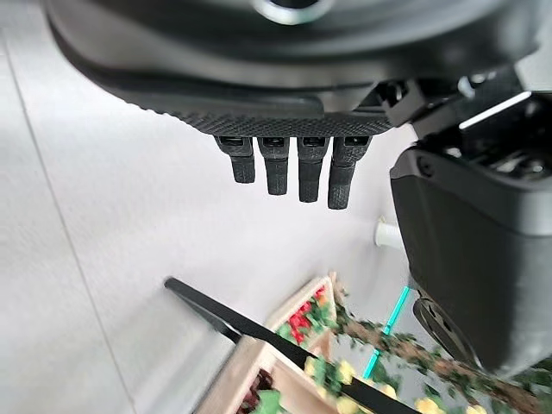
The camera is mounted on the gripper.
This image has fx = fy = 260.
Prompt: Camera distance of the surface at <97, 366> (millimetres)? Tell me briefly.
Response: Looks like 619 mm.

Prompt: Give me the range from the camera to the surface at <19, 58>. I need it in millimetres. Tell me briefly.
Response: I'd estimate 431 mm.

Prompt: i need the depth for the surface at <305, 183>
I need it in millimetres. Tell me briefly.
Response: 182 mm.

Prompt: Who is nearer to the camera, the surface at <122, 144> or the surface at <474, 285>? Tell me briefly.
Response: That's the surface at <474, 285>.

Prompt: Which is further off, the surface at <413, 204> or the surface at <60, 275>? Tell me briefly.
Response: I'd go with the surface at <60, 275>.

